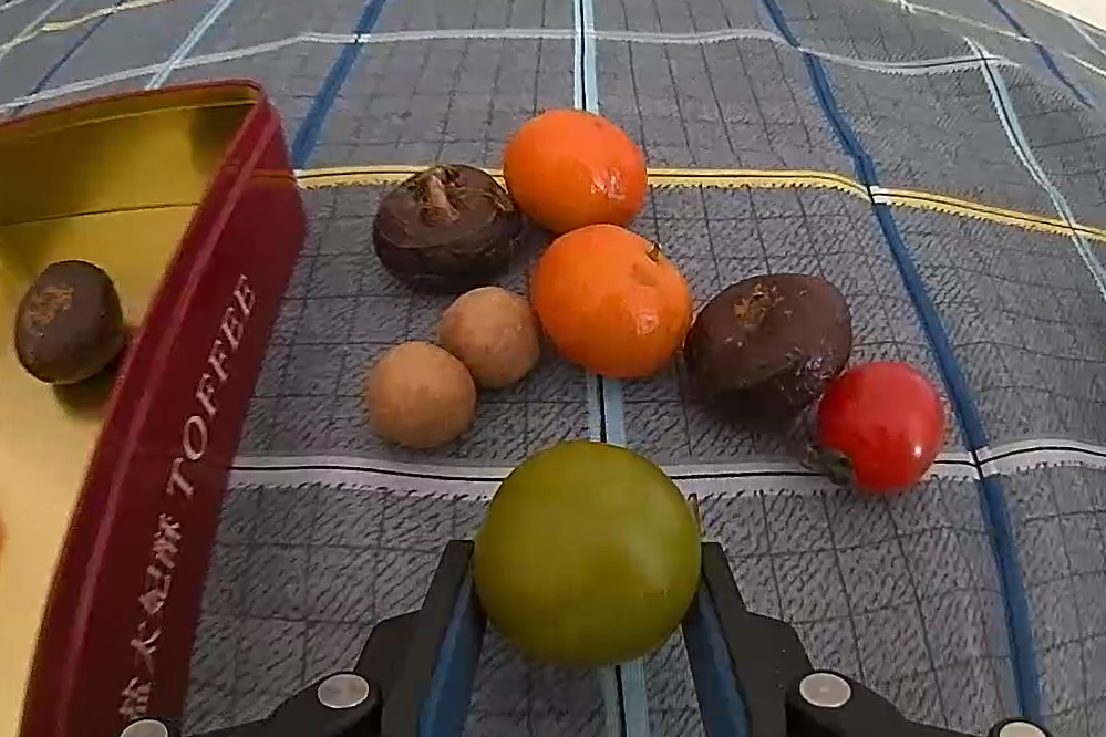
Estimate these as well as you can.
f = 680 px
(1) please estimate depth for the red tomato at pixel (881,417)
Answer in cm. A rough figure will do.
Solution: The depth is 14 centimeters.
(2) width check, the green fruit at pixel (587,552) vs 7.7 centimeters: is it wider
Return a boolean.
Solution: False
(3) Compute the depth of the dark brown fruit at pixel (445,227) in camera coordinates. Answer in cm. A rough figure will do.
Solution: Somewhere near 17 centimeters.
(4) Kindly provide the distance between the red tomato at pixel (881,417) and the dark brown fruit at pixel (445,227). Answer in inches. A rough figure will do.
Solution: It's about 5 inches.
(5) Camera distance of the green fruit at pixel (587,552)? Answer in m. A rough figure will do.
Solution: About 0.09 meters.
